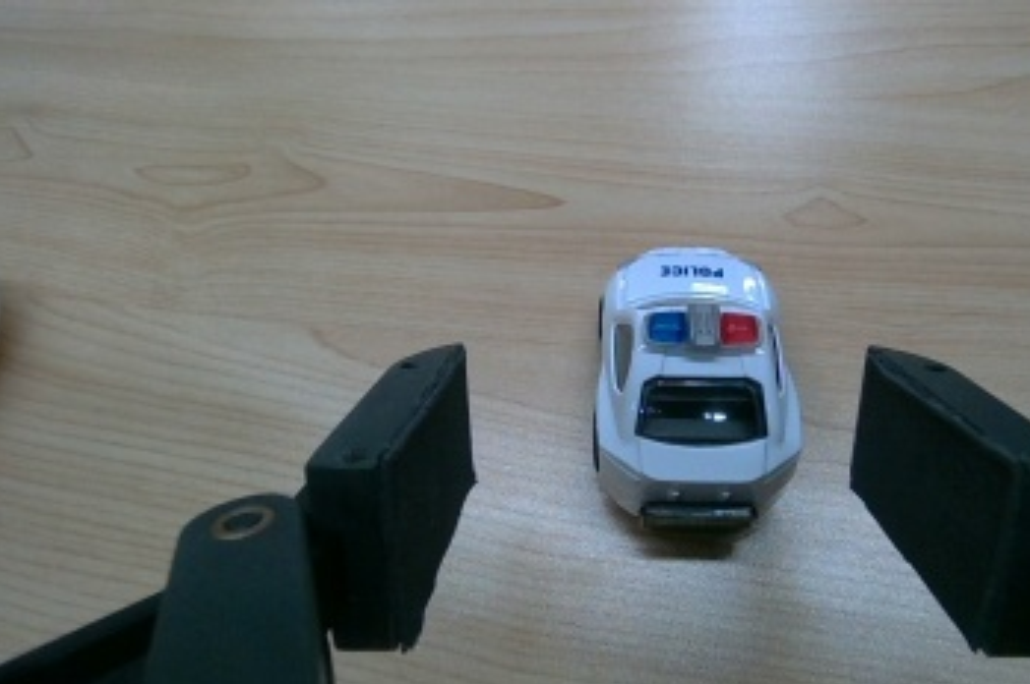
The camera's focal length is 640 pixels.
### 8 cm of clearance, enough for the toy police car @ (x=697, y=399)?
yes

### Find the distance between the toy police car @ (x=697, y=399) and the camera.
roughly 0.120 m

